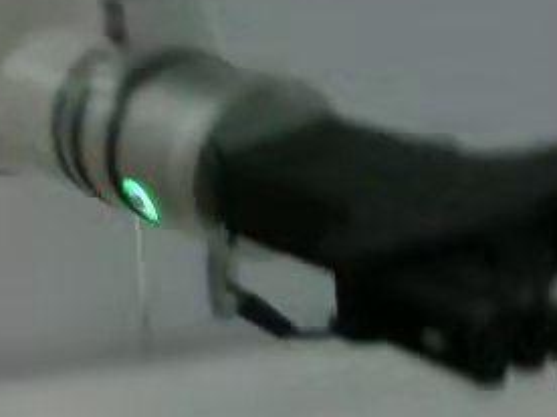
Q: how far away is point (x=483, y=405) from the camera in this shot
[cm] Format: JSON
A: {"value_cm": 74.6}
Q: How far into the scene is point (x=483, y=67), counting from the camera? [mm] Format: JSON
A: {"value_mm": 774}
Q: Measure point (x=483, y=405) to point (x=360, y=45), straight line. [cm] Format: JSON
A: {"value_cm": 23.4}
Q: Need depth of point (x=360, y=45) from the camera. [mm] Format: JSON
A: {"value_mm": 746}
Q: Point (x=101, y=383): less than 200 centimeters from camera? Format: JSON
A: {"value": true}
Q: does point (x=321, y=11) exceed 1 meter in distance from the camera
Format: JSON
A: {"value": false}
